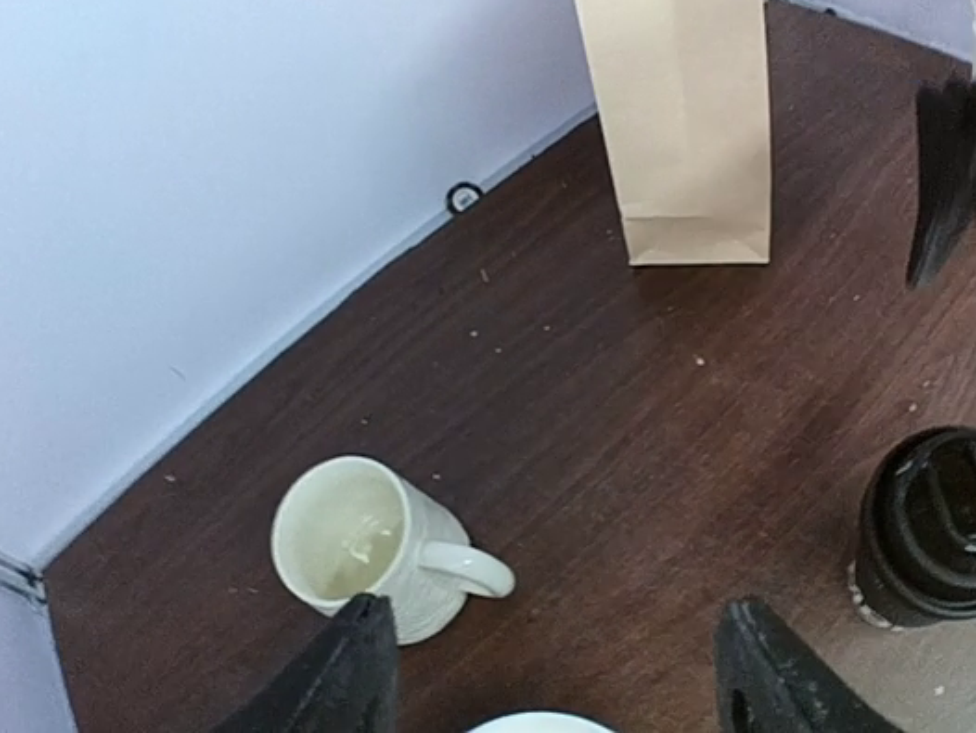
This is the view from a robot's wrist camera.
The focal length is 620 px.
- Someone named the side of the cup that the lid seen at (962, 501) is on and got it wrong. Which side did they name, left or right?
[A] left
[B] right
- [A] left
- Suppose the cup leans over sideways onto the lid. Which side of the cup should be propped, right or left, camera's view?
[A] left
[B] right
- [B] right
- Which wording, farther from or closer to, turns 'the cup is ___ the lens than the lid' into a correct statement?
[A] closer to
[B] farther from
- [B] farther from
